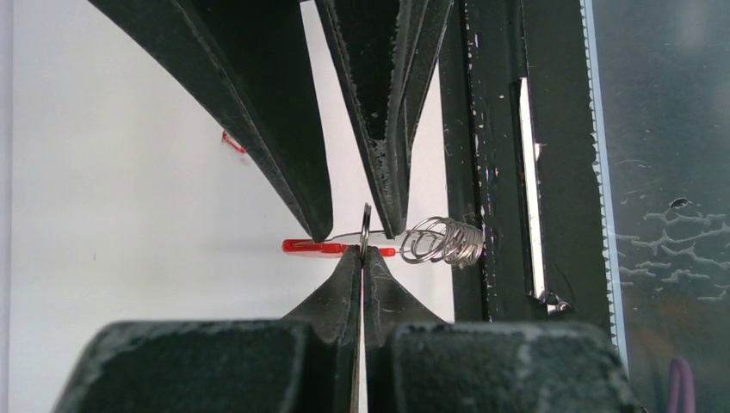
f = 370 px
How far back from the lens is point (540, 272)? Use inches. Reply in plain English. The distance between the lens and point (540, 272) is 15.2 inches.
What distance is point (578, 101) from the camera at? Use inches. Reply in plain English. From the viewpoint of this photo, point (578, 101) is 15.1 inches away.
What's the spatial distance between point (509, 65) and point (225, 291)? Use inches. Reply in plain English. Between point (509, 65) and point (225, 291), the distance is 17.5 inches.
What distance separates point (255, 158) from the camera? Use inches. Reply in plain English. Point (255, 158) sits 3.9 inches from the camera.
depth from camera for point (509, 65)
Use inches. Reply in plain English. The camera sees point (509, 65) at a depth of 16.0 inches.
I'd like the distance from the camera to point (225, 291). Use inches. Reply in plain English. Point (225, 291) has a depth from the camera of 19.3 inches.
